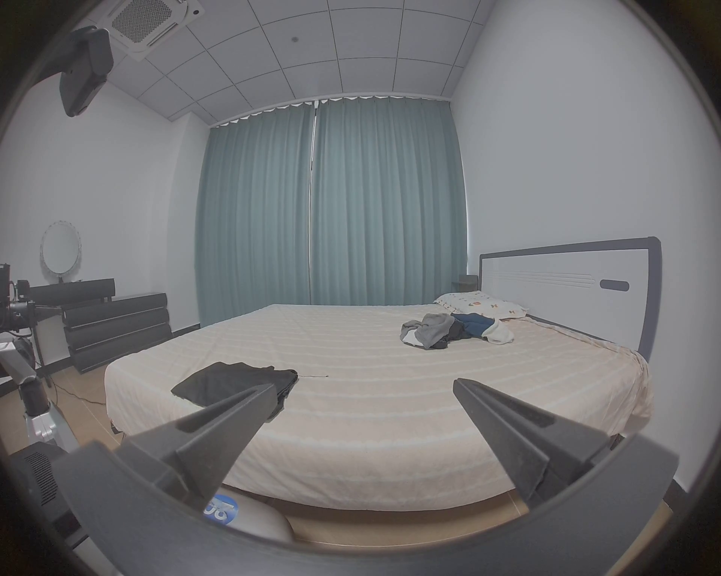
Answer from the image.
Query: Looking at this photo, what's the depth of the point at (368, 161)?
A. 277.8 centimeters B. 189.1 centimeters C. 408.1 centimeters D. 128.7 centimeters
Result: B
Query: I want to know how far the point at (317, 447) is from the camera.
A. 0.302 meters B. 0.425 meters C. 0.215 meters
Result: A
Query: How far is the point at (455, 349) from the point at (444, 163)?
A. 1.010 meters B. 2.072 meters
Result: B
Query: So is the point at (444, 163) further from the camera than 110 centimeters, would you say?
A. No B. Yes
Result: B
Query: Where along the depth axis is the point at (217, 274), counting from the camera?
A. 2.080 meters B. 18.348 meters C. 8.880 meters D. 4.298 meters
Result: A
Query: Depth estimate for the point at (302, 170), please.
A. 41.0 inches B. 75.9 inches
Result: B
